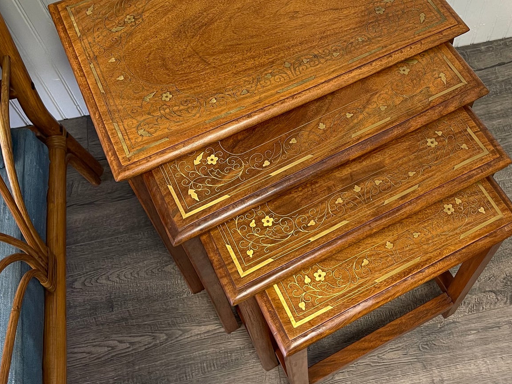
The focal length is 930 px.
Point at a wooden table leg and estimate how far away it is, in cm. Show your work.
Pixel: (164, 236)
Edges: (132, 178), (200, 291)
Size in pixels = sqrt((200 - 132)^2 + (291 - 178)^2) = 132 px
Physical size ≈ 22.2 cm
Depth = focal length * physical size / size in pixels = 930 * 22.2 / 132 = 156.4 cm
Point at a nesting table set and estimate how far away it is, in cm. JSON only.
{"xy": [297, 130], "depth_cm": 136.8}
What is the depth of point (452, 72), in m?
1.415
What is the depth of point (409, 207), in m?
1.352
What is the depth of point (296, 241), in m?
1.327
